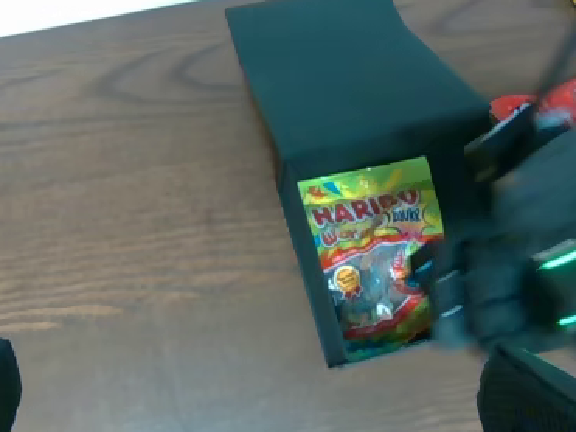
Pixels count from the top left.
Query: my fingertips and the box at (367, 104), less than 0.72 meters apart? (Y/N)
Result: Y.
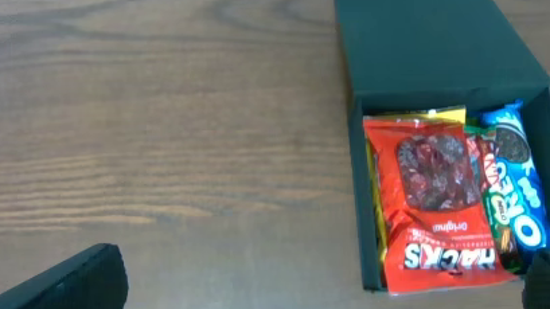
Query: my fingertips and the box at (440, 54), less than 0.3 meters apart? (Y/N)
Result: N.
